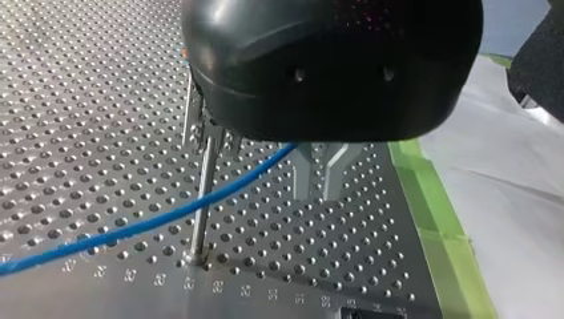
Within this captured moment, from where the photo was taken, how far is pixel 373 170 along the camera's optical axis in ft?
1.426

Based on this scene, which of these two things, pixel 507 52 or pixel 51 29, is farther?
pixel 507 52

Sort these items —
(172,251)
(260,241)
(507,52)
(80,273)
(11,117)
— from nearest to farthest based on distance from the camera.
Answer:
(80,273) → (172,251) → (260,241) → (11,117) → (507,52)

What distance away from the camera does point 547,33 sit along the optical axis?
29.67 inches

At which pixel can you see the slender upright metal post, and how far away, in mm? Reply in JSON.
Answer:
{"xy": [202, 193], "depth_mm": 256}

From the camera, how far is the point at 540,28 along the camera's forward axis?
2.556ft

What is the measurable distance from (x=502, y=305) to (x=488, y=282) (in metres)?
0.022

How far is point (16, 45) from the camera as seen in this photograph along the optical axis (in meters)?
0.456

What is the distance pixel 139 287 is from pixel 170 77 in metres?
0.288

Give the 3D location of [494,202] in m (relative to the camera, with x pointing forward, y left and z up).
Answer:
(0.447, -0.229, -0.034)

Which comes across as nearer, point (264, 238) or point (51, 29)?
point (264, 238)

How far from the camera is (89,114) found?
15.54 inches

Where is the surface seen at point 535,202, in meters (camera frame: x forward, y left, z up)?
(0.473, -0.290, -0.036)

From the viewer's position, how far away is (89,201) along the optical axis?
31.7 cm

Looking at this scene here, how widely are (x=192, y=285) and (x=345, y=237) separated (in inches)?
5.46

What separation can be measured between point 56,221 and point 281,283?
0.560 feet

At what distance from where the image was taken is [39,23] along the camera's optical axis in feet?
1.665

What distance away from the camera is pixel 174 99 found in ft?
1.476
